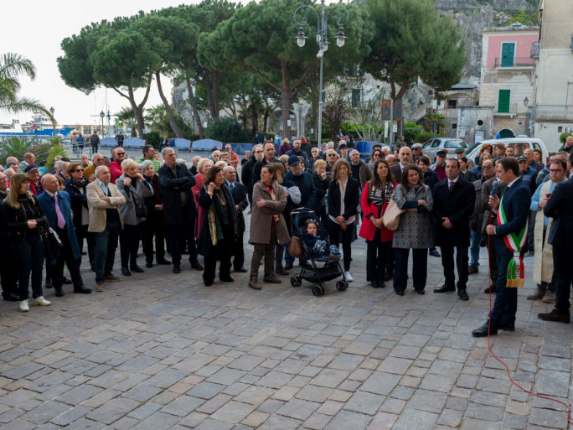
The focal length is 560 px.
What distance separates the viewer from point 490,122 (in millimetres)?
48312

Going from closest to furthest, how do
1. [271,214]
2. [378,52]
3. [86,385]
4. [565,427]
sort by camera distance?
[565,427]
[86,385]
[271,214]
[378,52]

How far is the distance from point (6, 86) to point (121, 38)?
21394 mm

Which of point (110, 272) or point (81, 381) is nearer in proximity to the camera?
point (81, 381)

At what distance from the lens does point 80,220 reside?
338 inches

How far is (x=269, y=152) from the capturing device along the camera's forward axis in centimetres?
977

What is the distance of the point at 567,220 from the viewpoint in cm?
593

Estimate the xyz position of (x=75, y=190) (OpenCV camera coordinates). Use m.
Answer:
(-3.15, -0.36, 8.39)

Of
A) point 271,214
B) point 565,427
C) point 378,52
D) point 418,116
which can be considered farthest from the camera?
point 418,116

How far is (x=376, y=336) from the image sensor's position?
6000 millimetres

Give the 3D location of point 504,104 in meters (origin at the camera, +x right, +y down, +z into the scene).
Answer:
(18.87, -9.56, 48.59)

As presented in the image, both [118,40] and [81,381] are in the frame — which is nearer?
[81,381]

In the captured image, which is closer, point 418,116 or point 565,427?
point 565,427

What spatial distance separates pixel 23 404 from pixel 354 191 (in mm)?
5159

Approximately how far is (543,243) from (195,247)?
5376 mm

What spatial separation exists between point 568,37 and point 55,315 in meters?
36.1

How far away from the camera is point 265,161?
992cm

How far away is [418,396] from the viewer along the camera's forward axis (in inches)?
181

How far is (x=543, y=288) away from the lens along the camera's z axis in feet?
23.9

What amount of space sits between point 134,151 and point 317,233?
117 ft

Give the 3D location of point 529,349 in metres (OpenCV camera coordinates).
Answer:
(2.38, 1.32, 5.52)

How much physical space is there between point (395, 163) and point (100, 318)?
19.3 feet

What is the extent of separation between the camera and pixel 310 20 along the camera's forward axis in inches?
1245
